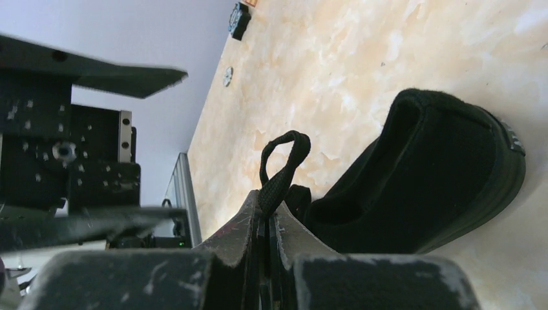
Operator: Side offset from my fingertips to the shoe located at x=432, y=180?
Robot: right: 7.8 cm
